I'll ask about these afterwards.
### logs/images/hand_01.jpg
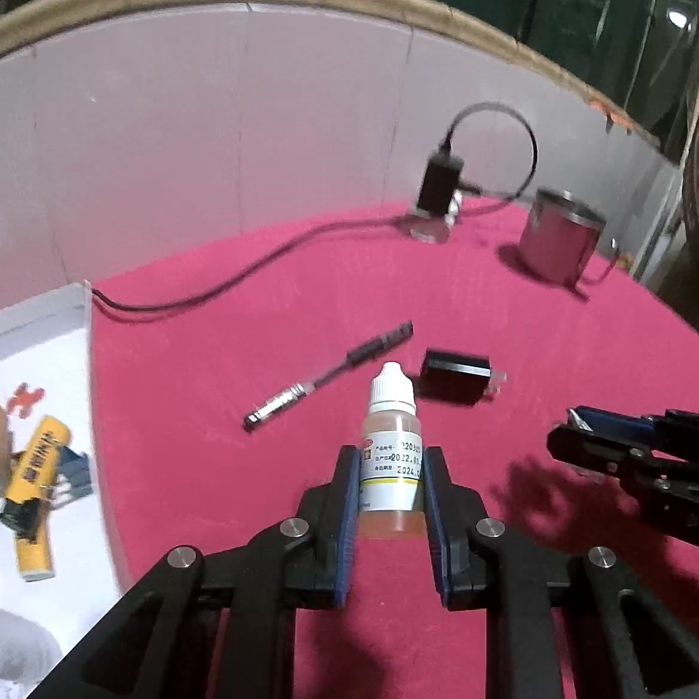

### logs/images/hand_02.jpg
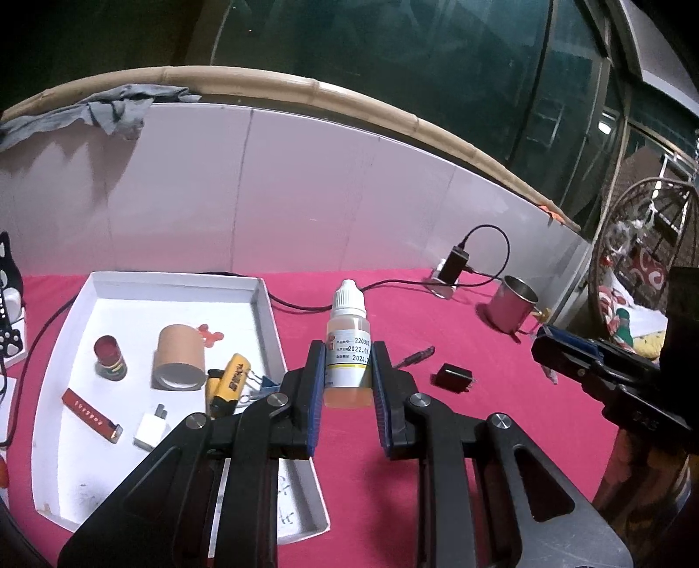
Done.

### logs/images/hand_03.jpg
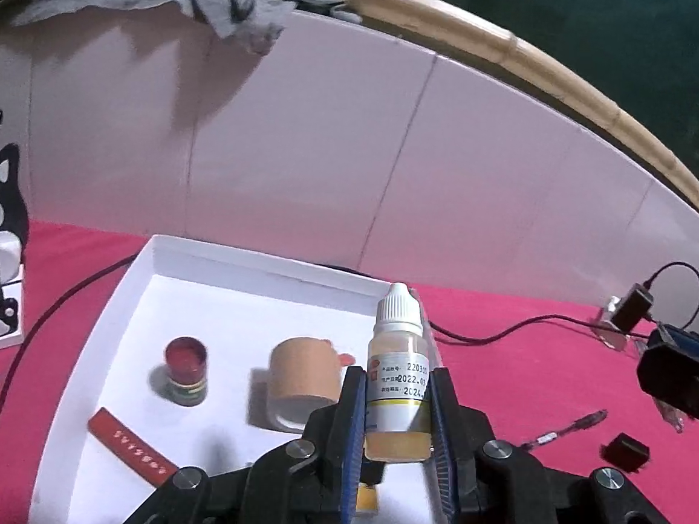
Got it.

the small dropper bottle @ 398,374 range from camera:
10.9 centimetres.
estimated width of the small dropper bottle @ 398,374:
1.9 centimetres.
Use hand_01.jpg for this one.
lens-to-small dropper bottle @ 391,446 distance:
11.0 centimetres.
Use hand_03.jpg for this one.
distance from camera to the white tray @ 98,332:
18.7 centimetres.
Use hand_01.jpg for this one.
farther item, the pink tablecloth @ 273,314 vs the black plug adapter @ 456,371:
The pink tablecloth.
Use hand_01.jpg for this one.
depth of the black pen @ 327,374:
23.9 centimetres.
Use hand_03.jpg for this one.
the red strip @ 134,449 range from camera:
16.4 centimetres.
